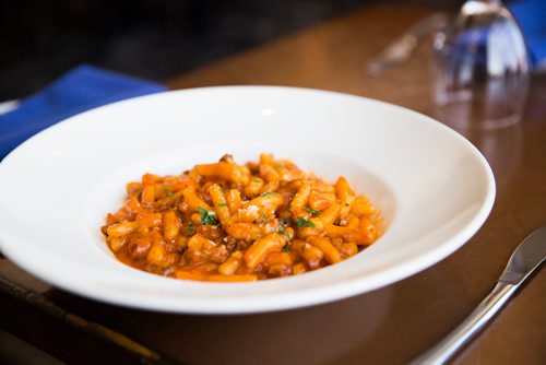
Range to the metal utensil seen at [405, 44]? Use a full sentence. The scene depth at the metal utensil seen at [405, 44] is 38.7 in.
Determine the distance from the metal utensil seen at [405, 44] to the pasta dish seen at [239, 222]. Use a full sentence. The direct distance between the metal utensil seen at [405, 44] and the pasta dish seen at [239, 222] works out to 16.3 in.
I want to know how far the pasta dish seen at [239, 222] is from the camera. Use a full sentence. Seen from the camera, the pasta dish seen at [239, 222] lies at a depth of 24.7 in.
Work out how long the pasta dish seen at [239, 222] is. Use a full sentence. The actual length of the pasta dish seen at [239, 222] is close to 6.5 in.
